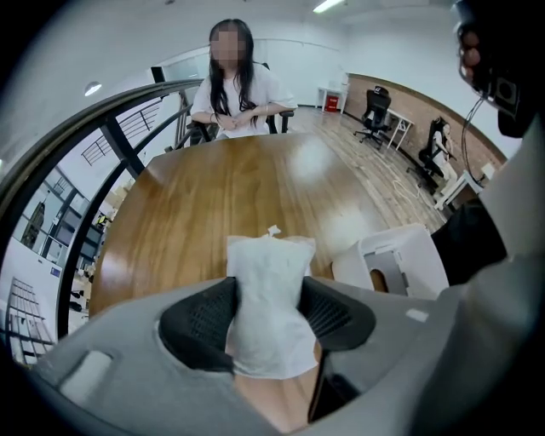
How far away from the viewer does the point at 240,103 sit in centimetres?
53.0

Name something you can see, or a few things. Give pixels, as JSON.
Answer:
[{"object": "tissue pack", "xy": [267, 273]}, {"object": "holder", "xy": [396, 255]}]

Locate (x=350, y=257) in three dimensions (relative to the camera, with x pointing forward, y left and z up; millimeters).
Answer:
(118, -82, -43)

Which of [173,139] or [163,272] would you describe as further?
[173,139]

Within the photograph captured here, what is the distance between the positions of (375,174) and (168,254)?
2.166 metres

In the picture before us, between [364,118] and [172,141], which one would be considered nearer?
[364,118]

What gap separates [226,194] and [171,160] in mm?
277

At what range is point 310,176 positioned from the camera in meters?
0.257

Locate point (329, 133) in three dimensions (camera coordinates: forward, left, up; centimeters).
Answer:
(219.3, -116.3, 166.3)

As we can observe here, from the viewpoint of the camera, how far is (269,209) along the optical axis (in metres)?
0.210

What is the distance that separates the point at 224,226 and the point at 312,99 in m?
5.257

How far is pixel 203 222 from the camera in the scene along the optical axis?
0.197m

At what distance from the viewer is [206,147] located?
34.8cm

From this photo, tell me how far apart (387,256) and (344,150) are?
7.361ft

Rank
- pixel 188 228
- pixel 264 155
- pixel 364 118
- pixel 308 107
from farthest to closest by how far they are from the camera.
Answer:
pixel 308 107 → pixel 364 118 → pixel 264 155 → pixel 188 228

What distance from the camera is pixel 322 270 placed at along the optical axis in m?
0.154

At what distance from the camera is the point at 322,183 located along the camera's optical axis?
0.245m

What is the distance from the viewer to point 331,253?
16.6cm
